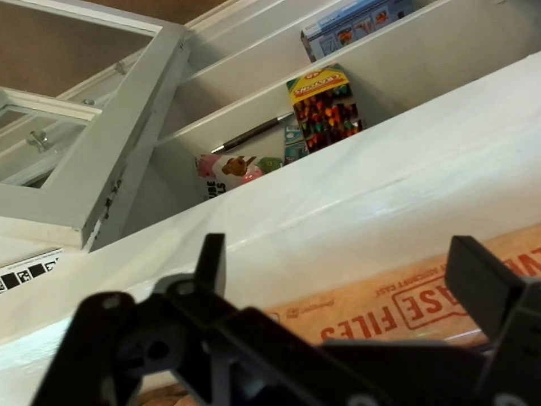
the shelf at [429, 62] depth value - 57.7cm
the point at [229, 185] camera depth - 60.6cm
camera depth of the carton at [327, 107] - 50.4cm
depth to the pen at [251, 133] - 61.7cm
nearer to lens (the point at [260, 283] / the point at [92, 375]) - the point at [92, 375]
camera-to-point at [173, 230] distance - 28.1cm
